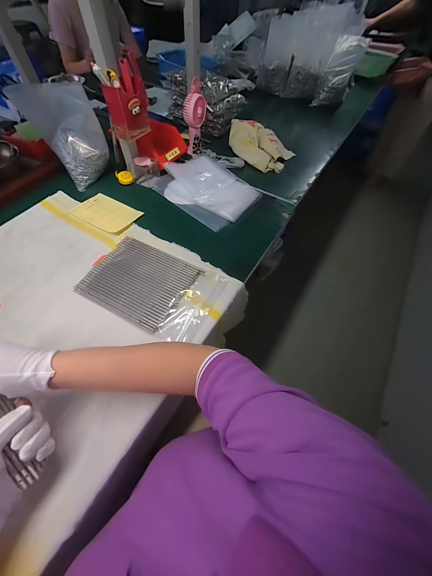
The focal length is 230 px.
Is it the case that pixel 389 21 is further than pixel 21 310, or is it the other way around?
pixel 389 21

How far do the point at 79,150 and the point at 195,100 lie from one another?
13.32 inches

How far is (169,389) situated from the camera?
309 millimetres

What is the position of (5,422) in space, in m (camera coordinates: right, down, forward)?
(-0.234, 0.149, 0.252)

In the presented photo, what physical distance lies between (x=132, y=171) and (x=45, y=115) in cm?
21.7

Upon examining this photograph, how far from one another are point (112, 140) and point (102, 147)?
3.8 centimetres

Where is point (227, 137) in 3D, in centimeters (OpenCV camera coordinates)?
(4.0, -51.7, 78.1)

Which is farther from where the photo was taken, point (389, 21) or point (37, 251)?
point (389, 21)

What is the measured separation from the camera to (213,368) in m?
0.29

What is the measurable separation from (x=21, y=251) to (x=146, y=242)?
268 mm

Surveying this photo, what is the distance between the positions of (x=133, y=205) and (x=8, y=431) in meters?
0.51

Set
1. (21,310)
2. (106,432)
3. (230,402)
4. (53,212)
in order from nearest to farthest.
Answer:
1. (230,402)
2. (106,432)
3. (21,310)
4. (53,212)

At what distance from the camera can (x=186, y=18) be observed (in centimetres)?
58.3

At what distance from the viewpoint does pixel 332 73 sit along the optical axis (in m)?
0.96

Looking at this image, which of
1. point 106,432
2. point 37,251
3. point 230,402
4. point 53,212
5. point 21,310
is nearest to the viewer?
point 230,402

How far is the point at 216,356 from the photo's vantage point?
0.981 ft

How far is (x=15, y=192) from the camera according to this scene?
57.6cm

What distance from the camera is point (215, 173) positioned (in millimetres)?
623

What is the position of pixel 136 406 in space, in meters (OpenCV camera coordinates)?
(-0.123, 0.183, 0.349)

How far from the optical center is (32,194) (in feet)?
1.92

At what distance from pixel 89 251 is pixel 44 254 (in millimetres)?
95

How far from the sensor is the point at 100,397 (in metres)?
0.35

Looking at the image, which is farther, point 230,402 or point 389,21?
point 389,21
